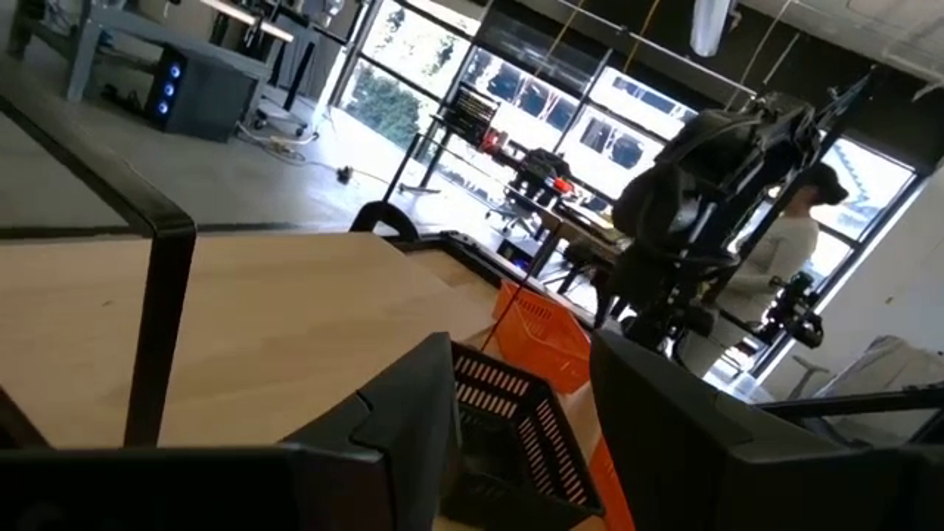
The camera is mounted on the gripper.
Operator: What distance is the basket near (539, 502) from the robot's fingertips? In cm, please. Roughly is fine.
Robot: 25 centimeters
